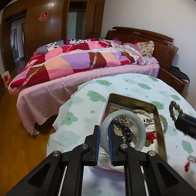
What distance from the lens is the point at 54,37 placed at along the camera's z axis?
227.0cm

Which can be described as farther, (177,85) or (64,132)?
(177,85)

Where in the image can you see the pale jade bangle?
[122,130]

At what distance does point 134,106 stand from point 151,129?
8.8 cm

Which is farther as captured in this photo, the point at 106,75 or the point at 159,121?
the point at 106,75

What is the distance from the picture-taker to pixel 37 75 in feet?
1.996

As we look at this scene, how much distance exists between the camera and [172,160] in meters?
0.142

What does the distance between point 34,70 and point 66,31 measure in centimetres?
235.0

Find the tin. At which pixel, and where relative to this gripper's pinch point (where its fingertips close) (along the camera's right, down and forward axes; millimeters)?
(160,128), offset (147, 30, 55)

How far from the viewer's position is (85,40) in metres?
1.814

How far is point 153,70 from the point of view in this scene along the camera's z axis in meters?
1.208

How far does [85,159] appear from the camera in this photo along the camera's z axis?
6.4 cm

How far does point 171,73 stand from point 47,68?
1.689 meters

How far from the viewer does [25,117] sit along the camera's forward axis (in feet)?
1.997

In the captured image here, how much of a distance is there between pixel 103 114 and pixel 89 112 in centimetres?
6.7

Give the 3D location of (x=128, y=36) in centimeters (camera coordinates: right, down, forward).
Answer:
(69.6, -148.3, 178.3)

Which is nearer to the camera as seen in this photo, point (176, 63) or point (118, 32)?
point (176, 63)

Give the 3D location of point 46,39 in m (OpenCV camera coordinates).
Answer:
(-1.646, -1.855, 2.158)

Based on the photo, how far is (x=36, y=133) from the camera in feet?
2.443
